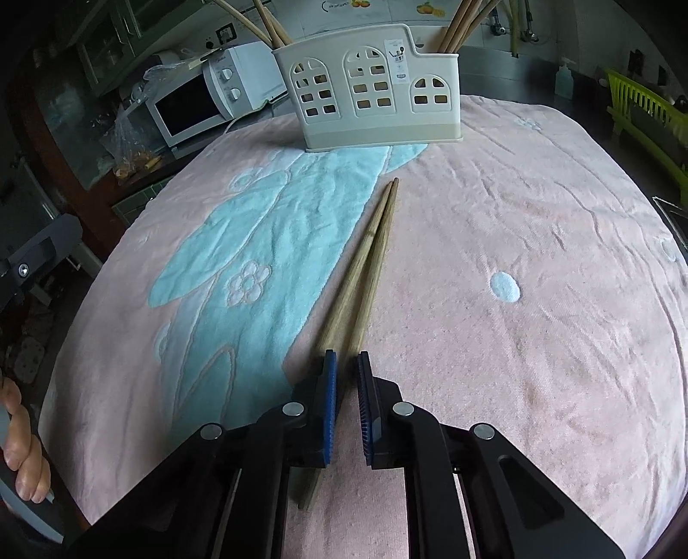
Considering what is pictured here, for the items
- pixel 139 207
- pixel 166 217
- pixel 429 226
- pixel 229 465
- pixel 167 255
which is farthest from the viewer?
pixel 139 207

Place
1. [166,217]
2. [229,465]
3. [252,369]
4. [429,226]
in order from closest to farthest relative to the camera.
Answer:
[229,465]
[252,369]
[429,226]
[166,217]

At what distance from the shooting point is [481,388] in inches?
4.29

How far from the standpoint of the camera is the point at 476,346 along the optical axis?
122 mm

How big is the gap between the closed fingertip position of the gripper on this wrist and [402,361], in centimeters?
2.9

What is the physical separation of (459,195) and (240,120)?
71.4 centimetres

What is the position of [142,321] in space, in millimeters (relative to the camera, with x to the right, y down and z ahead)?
(-184, 26, 190)

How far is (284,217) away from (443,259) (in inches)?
5.39

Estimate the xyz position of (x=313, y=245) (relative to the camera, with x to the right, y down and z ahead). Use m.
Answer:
(-0.022, -0.034, 0.190)

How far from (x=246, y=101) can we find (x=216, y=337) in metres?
0.778

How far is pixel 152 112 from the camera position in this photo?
0.620 m

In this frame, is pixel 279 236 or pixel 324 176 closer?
pixel 279 236

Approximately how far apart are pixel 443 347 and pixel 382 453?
7.5 cm

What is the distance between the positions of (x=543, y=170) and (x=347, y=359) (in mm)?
264

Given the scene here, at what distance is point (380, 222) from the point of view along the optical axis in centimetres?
18.8

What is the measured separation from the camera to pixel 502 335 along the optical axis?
121mm

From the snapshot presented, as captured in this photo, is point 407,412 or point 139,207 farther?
point 139,207

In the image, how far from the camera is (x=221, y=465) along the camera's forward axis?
57 mm

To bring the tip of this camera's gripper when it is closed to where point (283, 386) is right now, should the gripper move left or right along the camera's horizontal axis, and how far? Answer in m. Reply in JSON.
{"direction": "left", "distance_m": 0.033}

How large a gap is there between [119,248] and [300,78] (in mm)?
364

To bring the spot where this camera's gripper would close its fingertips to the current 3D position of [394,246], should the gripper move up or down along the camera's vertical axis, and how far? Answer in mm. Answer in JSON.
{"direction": "up", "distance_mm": 68}

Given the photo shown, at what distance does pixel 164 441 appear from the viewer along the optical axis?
0.405ft

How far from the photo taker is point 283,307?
164 millimetres

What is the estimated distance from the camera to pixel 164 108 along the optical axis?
0.614m

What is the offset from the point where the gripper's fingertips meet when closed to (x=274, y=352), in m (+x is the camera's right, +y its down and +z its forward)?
(-0.041, -0.002, 0.018)

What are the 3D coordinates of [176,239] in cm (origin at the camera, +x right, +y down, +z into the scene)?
(-18.9, -6.1, 25.4)

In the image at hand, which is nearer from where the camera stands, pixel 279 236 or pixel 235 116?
pixel 279 236
